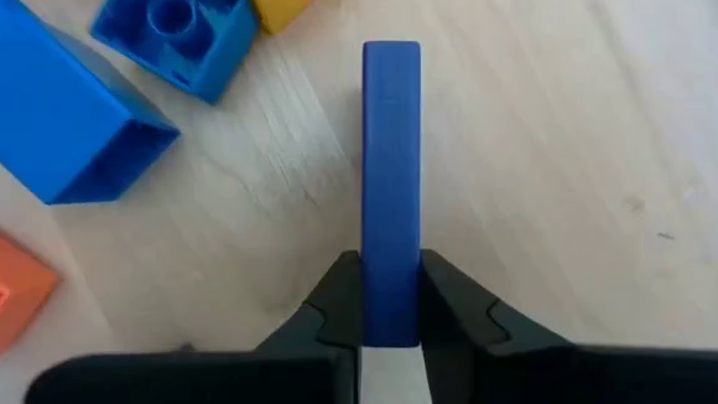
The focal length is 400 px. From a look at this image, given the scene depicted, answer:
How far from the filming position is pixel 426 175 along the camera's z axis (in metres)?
0.13

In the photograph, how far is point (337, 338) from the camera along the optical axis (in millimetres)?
62

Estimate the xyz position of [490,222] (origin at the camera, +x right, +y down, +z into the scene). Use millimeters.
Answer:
(43, 7, 132)

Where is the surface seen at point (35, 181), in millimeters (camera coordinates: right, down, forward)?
(-78, -5, 95)

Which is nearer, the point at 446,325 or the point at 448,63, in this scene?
the point at 446,325

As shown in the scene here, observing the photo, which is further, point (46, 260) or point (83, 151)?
point (46, 260)

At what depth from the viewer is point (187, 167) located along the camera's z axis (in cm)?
12.7

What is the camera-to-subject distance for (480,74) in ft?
0.43

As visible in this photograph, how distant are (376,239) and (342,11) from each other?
7.8 centimetres

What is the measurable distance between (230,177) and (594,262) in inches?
4.81

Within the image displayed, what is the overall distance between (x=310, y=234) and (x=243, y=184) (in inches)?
1.06

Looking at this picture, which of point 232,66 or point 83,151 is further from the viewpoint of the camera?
point 232,66

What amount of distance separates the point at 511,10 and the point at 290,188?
0.302 ft

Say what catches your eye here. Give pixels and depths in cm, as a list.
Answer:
- pale wood-grain table (596, 160): 13.3 cm

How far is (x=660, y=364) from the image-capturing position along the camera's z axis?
0.04 m

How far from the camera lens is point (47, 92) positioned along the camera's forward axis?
94 mm

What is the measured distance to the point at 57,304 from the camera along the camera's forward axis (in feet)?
0.41

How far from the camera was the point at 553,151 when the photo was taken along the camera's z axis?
13.2 centimetres
